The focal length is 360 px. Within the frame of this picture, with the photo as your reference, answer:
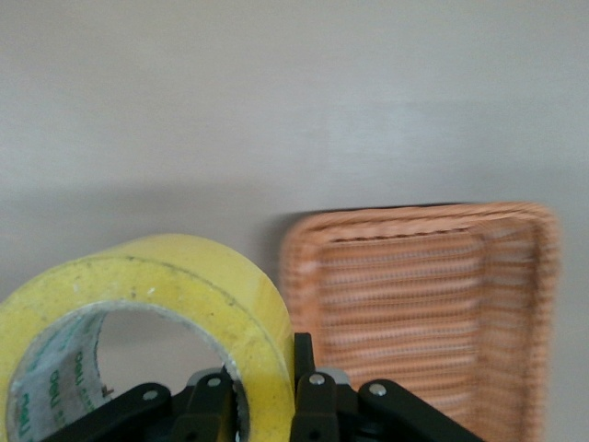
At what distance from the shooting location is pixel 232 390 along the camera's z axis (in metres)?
0.116

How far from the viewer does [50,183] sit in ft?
0.991

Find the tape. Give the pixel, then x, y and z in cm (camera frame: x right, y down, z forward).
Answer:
(185, 285), at (-3.3, 1.9, 10.6)

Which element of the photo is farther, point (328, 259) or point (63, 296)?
point (328, 259)

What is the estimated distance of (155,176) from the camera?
31.1cm

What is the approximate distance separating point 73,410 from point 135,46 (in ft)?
0.894

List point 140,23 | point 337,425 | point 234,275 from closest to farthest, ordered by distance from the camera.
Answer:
1. point 337,425
2. point 234,275
3. point 140,23

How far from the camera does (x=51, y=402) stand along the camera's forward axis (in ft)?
0.424

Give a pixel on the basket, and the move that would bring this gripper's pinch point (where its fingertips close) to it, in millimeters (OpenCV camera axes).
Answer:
(413, 303), offset (127, 21, 191)

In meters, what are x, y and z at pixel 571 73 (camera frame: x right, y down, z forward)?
(0.266, -0.144, 0.342)

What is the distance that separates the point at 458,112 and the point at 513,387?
0.896 feet

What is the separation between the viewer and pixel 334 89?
0.317m

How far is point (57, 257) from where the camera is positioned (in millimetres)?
311

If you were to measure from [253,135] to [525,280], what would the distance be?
28.1 cm

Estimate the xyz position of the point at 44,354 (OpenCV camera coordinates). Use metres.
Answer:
(-0.083, 0.043, 0.117)

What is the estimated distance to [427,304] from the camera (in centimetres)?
35.7

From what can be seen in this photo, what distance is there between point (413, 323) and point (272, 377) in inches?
11.06

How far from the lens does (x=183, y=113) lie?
306 millimetres
